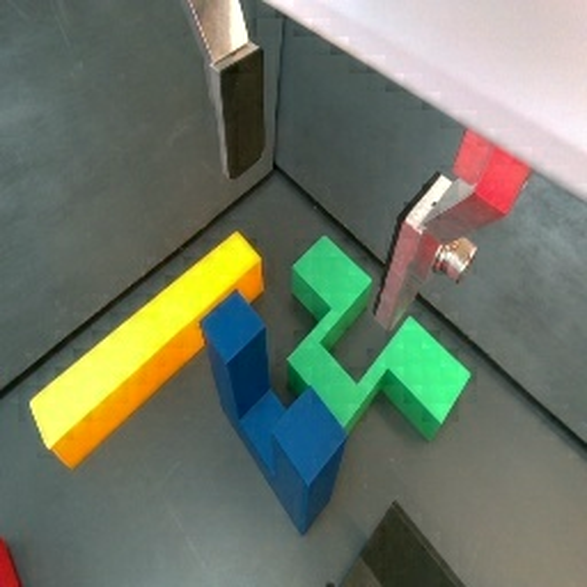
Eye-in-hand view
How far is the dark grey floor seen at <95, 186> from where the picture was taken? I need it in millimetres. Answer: Somewhere near 333 millimetres.
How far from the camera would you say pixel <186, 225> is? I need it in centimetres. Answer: I'd estimate 38.2 centimetres.
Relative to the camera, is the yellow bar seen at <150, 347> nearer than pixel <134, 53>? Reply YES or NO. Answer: YES.
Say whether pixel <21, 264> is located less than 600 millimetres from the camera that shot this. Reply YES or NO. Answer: YES.
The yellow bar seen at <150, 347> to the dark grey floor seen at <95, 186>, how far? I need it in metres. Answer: It's about 0.136 metres.
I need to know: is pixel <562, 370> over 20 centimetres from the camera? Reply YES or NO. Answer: YES.
